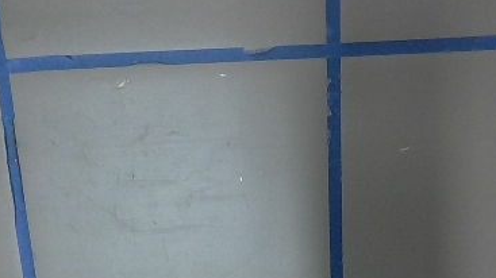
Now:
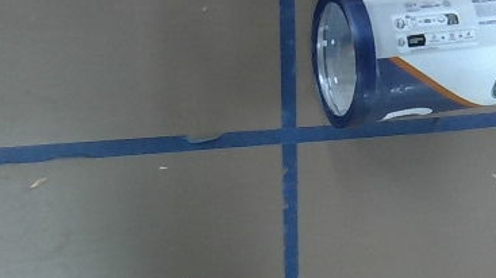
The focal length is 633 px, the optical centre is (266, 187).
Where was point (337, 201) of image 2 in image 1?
[377, 111]
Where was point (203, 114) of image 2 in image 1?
[257, 28]
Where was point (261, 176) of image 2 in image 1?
[308, 85]
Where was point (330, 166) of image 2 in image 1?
[371, 79]
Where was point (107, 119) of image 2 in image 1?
[178, 32]
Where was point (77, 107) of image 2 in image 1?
[154, 21]
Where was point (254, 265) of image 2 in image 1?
[301, 163]
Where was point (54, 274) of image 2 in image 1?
[136, 159]
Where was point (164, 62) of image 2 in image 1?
out of view
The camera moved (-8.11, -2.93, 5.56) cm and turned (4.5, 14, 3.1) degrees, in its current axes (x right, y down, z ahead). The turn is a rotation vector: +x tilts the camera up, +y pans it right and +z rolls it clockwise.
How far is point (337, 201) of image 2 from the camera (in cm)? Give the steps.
Same point in image 1: (377, 111)
Lens distortion: small
With the camera's turn undone = (377, 111) rotated by (-4.5, -14, -3.1) degrees = (218, 160)
Parallax in x = 218 - 337 = -119 px
Pixels from centre = 218 - 266 = -48 px
Depth = (focal length × move right - pixels from centre × move ahead) / parallax = (633 × (-8.11) - (-48) × 5.56) / (-119) = (-5133.63 - (-266.88)) / (-119) = -4866.75 / (-119) = 40.9 cm
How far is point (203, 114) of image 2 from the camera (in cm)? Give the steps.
Same point in image 1: (257, 28)
Lens distortion: small
With the camera's turn undone = (257, 28) rotated by (-4.5, -14, -3.1) degrees = (93, 80)
Parallax in x = 93 - 203 = -110 px
Pixels from centre = 93 - 266 = -173 px
Depth = (focal length × move right - pixels from centre × move ahead) / parallax = (633 × (-8.11) - (-173) × 5.56) / (-110) = (-5133.63 - (-961.88)) / (-110) = -4171.75 / (-110) = 37.9 cm
